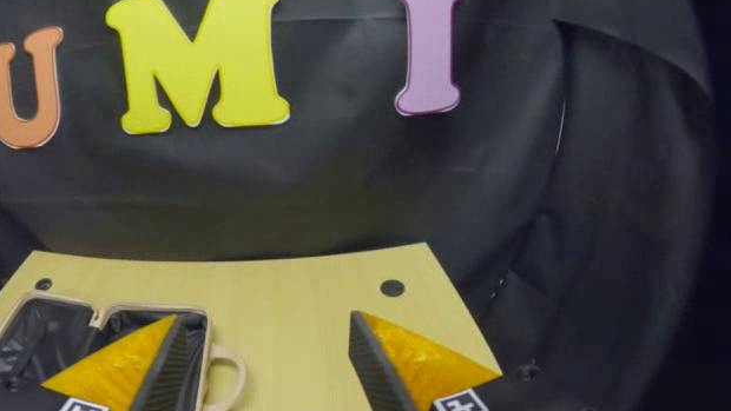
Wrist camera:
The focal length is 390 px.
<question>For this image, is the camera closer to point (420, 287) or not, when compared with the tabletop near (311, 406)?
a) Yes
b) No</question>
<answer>b</answer>
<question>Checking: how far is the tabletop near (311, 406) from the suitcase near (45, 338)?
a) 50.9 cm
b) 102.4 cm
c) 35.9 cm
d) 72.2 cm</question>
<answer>a</answer>
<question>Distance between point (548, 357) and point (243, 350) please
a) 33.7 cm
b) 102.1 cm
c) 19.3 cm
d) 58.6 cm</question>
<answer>b</answer>
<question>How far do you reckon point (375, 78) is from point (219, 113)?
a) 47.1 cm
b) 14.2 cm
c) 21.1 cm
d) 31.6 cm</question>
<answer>d</answer>
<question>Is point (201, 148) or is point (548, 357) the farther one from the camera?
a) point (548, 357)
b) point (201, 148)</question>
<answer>a</answer>
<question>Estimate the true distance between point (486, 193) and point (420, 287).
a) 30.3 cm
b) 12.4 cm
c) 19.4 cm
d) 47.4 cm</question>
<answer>a</answer>
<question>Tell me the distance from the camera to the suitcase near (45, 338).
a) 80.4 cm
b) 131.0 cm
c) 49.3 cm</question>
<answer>c</answer>
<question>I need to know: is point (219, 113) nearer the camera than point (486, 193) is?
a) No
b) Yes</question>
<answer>b</answer>
